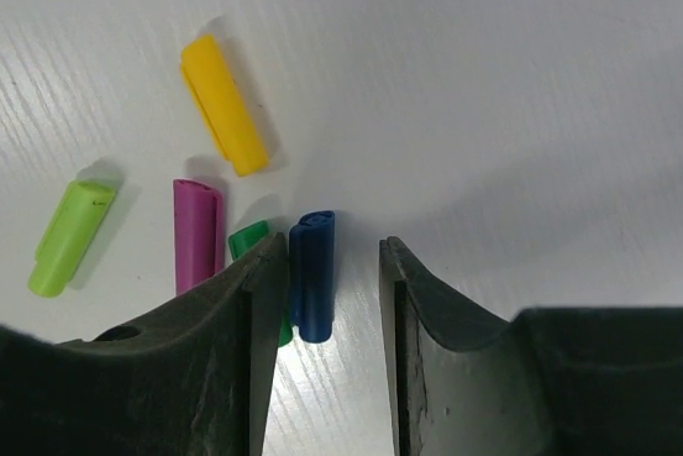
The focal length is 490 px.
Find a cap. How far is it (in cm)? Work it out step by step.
Pixel: (196, 234)
Edge pixels: (174, 237), (225, 236)
Apparent span = sqrt((225 - 174)**2 + (237 - 236)**2) = 51 px
Actual span ~ 1.5 cm
Depth = focal length * actual span / apparent span = 490 * 1.5 / 51 = 14.4 cm
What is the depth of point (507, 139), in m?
0.150
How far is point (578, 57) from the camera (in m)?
0.145
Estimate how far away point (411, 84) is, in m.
0.148
